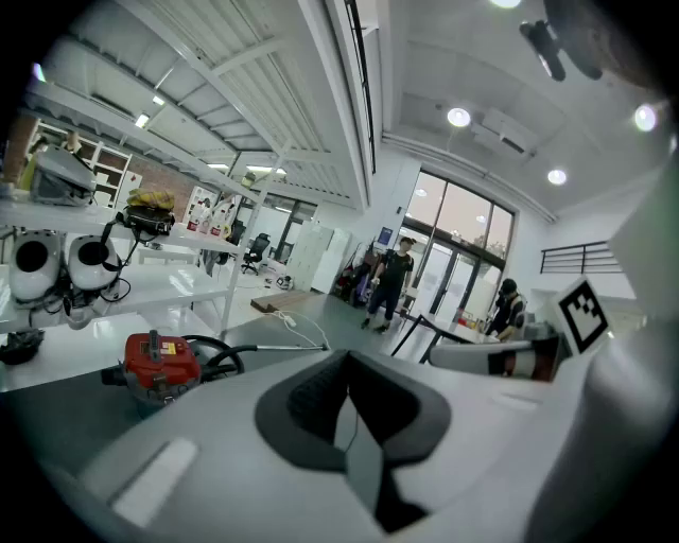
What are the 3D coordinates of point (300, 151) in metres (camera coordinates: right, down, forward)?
(-0.827, -2.307, 2.604)

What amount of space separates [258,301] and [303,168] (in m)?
3.18

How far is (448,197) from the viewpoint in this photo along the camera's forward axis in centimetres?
419.5

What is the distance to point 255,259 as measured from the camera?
4151mm

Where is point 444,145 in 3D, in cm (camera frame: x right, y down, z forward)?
(280.8, -350.5, 335.5)

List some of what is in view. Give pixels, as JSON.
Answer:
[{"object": "vacuum", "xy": [160, 364]}]

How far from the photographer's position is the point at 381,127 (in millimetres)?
3539

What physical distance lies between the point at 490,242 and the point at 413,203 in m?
2.75

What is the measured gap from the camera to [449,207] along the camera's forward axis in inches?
164.56

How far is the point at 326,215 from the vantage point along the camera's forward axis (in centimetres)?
459.4

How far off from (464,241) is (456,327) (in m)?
3.92

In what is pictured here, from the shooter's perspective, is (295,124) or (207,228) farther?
(295,124)

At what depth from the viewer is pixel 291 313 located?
6.933ft

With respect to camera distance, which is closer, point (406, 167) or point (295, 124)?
point (295, 124)

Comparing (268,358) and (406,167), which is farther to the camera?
(406,167)

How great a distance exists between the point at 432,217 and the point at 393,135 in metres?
2.69

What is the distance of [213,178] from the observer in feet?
2.29

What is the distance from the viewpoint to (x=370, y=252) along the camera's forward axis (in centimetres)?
383.1
